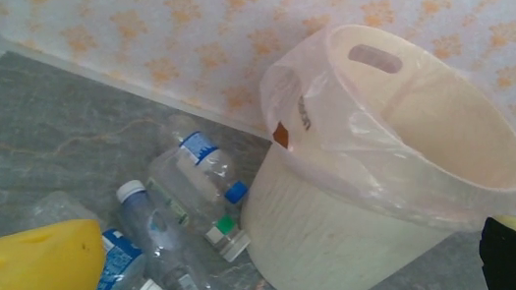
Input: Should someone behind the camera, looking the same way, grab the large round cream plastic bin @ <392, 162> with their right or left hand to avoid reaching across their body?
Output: right
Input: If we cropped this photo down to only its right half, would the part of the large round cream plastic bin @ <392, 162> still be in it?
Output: yes
